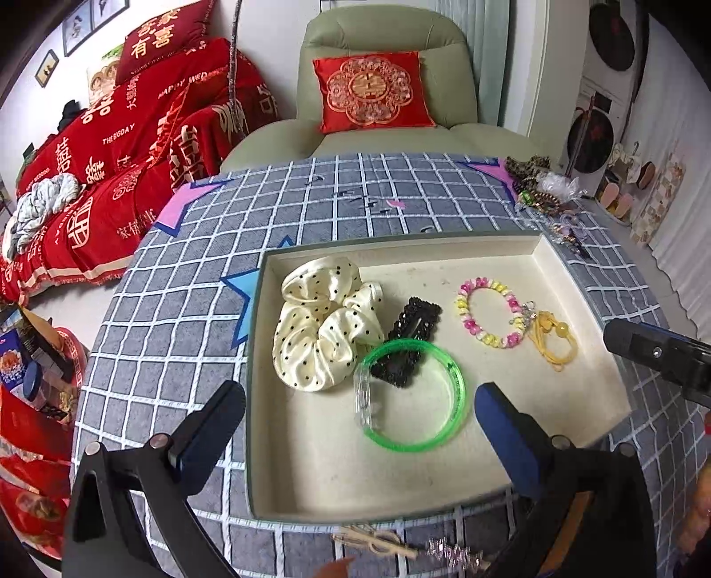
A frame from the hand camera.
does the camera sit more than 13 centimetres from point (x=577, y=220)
yes
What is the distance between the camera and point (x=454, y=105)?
about 85.6 centimetres
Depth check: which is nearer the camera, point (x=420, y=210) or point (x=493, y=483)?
point (x=493, y=483)
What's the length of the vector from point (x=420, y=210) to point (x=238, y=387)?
about 29.2 centimetres
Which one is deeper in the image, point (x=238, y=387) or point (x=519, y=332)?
point (x=519, y=332)
